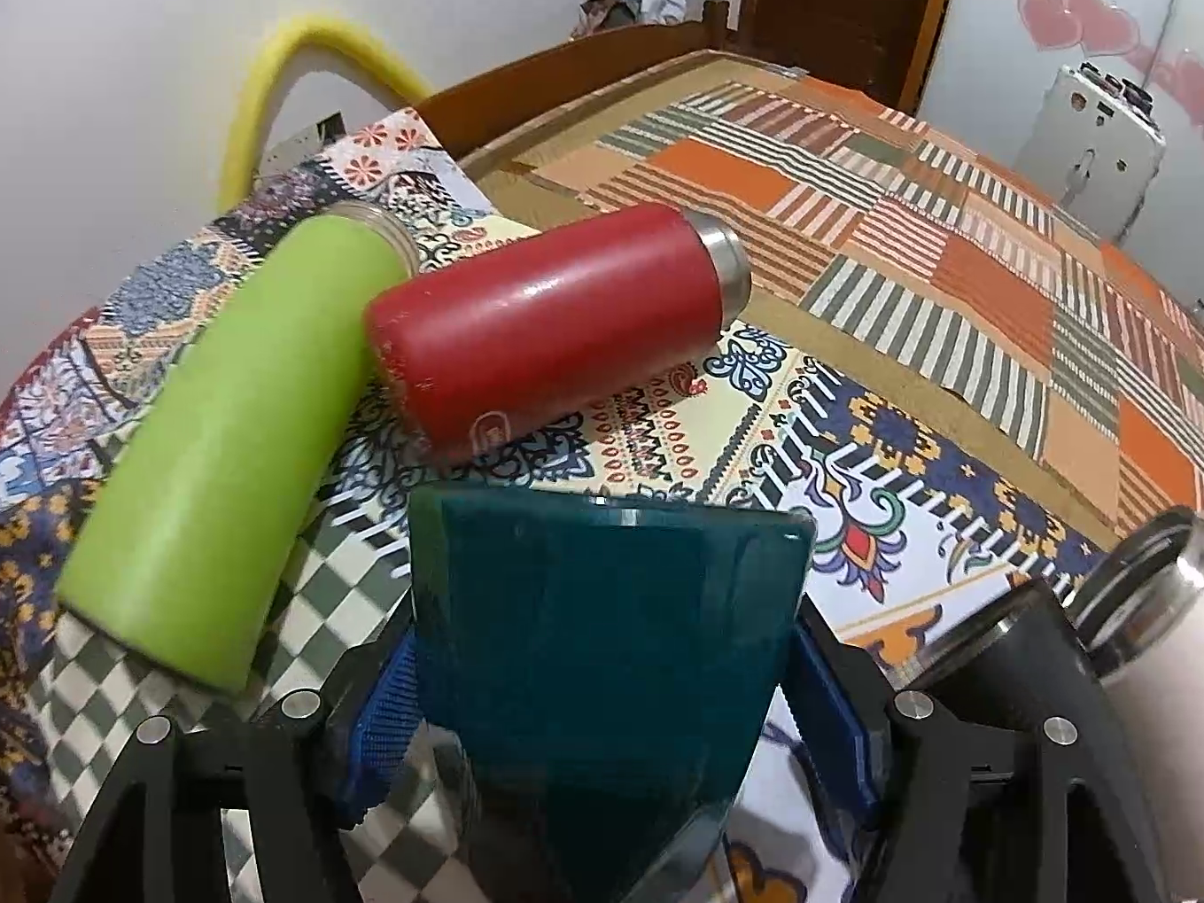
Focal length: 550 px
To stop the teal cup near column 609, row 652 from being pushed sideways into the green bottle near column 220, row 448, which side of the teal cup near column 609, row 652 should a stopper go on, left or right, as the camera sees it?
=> Left
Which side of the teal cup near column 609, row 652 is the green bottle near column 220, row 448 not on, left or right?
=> Right
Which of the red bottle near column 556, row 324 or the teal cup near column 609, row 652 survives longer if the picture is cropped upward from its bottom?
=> The red bottle
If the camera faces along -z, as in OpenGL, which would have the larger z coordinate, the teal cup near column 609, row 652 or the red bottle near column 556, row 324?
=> The teal cup
